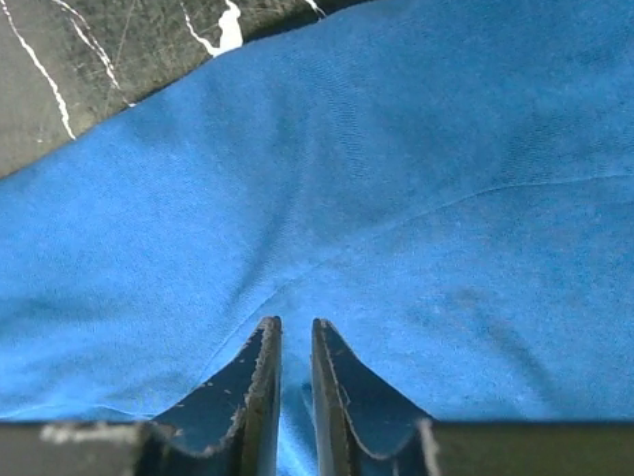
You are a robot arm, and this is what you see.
Determine whether the point at (380, 382) is positioned at a distance of less than 2.2 inches from the camera. Return a boolean. False
In this picture, how far from the camera is the point at (391, 276)? Tell me briefly. Roughly 7.1 inches from the viewpoint.
What's the camera's distance to the point at (321, 259)? Answer in a sentence. The point at (321, 259) sits about 7.3 inches away.
What is the distance between the camera and the point at (123, 104)? Answer in a sentence. I'd say 7.3 inches.
Work out how far the point at (428, 272) is from the point at (123, 104). Answer in a sentence. It's about 4.7 inches.
I'd like the distance from the camera to the point at (428, 272). Tell me briefly. Estimated at 7.0 inches.
Depth reading at the point at (355, 334)? Answer in a sentence. The camera is 7.7 inches from the point at (355, 334).
In three-dimensional space, how far apart are the point at (321, 259) and the point at (391, 276)? Answer in a sentence. It comes to 1.0 inches.
